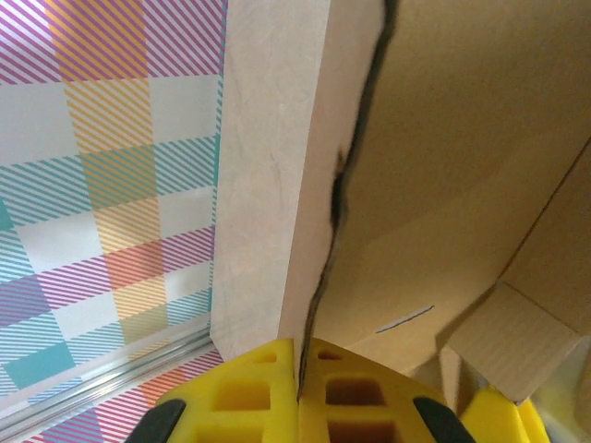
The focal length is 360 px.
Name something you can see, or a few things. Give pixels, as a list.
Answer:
- paper box (462, 138)

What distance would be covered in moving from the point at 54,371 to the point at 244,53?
0.642 meters

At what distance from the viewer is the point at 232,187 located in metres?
0.494

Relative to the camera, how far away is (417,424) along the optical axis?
2.16 inches

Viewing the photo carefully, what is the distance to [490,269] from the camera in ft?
0.641

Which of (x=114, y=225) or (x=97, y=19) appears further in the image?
(x=114, y=225)

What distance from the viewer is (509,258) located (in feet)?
0.650

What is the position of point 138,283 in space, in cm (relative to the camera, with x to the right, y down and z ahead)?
(-26.4, 10.5, 62.3)

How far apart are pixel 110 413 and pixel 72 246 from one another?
40.0 cm

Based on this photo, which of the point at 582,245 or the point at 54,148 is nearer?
the point at 582,245

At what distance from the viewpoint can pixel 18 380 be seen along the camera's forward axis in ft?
2.001

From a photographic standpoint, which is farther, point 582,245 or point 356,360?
point 582,245

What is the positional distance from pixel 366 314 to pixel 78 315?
0.590 m

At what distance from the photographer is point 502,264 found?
7.82 inches

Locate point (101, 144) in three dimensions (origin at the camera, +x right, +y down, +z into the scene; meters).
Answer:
(-0.230, -0.095, 0.435)

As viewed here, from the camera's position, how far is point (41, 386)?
65.3 centimetres

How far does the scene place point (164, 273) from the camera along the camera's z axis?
2.113ft

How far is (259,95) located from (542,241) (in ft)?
0.948
